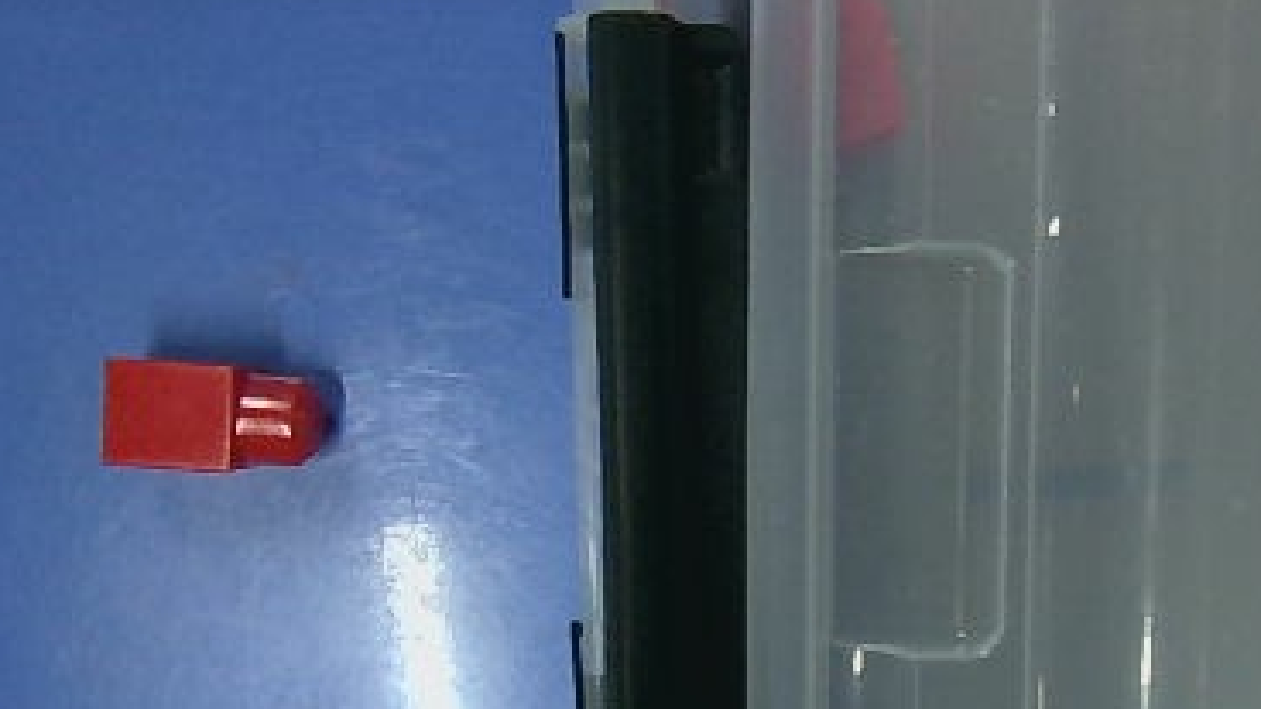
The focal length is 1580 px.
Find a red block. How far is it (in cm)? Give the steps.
Location: (207, 416)
Edges: (215, 364), (215, 470)
Span in the image = 470 - 364 = 106 px
True span ≈ 3.0 cm
Depth = focal length × true span / span in the image = 1580 × 3.0 / 106 = 44.7 cm
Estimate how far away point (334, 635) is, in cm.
49.2
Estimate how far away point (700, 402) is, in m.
0.317
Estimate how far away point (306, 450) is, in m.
0.473
